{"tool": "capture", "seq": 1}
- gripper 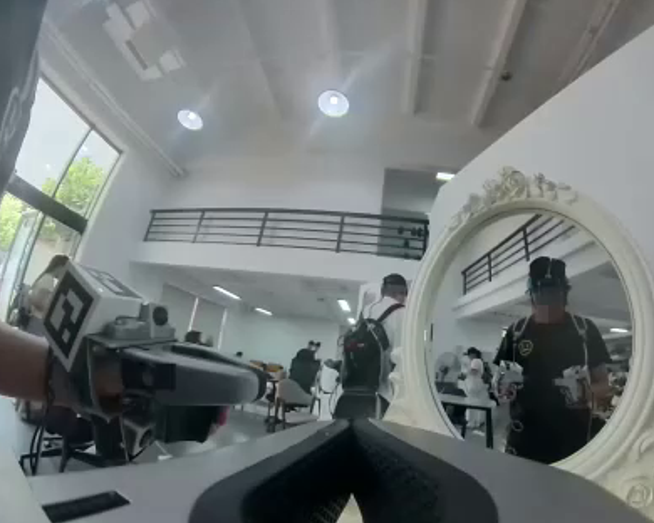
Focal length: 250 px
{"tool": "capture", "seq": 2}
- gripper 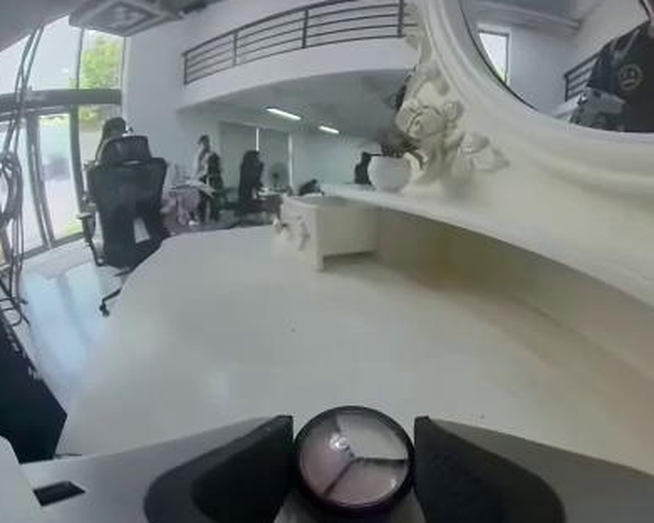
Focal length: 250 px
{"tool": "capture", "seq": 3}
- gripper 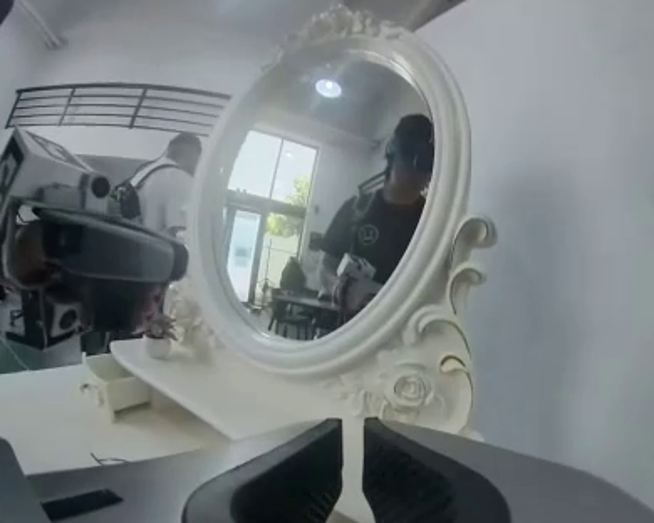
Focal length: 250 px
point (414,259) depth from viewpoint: 0.30 m
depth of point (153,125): 3.40 m
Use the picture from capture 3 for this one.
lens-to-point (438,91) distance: 0.33 m
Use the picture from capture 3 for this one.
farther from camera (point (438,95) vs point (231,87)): point (231,87)
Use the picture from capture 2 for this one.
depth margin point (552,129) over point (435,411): 0.06 m
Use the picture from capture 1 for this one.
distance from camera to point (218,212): 4.98 m
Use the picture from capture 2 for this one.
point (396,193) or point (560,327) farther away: point (396,193)
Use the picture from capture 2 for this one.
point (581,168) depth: 0.15 m
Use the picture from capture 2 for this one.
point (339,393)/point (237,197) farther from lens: point (237,197)
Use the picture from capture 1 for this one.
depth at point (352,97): 4.33 m
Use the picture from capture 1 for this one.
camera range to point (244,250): 4.63 m
